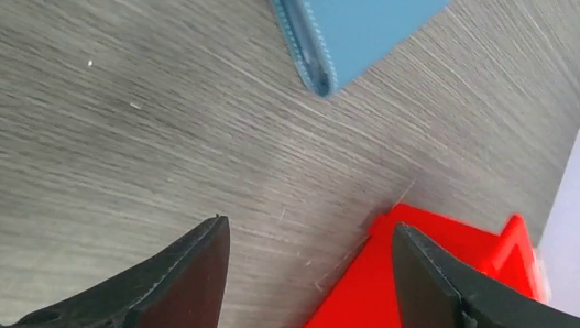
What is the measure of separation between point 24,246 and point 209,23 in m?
0.109

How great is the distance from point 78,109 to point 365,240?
0.178 metres

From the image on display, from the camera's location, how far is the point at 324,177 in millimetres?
256

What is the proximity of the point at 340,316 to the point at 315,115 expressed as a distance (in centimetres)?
10.8

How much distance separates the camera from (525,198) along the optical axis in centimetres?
41.4

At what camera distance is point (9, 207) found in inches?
6.55

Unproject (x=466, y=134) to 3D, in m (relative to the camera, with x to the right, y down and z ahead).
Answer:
(0.126, -0.021, 0.333)

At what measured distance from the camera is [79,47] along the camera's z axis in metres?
0.171

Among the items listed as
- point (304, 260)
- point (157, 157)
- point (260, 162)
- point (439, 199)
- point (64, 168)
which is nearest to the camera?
point (64, 168)

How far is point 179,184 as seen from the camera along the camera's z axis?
204 millimetres

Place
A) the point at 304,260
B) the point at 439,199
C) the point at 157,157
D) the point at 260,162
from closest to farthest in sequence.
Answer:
1. the point at 157,157
2. the point at 260,162
3. the point at 304,260
4. the point at 439,199

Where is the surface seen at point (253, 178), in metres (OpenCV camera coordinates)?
(-0.017, 0.007, 0.227)

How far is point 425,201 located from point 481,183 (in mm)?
71

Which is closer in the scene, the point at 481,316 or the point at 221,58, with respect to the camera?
the point at 481,316

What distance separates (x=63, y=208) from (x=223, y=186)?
2.64 inches

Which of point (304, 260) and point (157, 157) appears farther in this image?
point (304, 260)

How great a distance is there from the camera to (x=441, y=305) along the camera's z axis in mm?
88

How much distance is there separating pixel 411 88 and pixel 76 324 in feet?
0.819

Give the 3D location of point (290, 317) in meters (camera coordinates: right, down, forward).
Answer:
(0.000, 0.084, 0.259)

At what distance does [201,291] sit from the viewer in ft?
0.391

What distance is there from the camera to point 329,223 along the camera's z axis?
0.868 ft

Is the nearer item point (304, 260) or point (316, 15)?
point (316, 15)

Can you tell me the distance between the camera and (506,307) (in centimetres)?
7.6
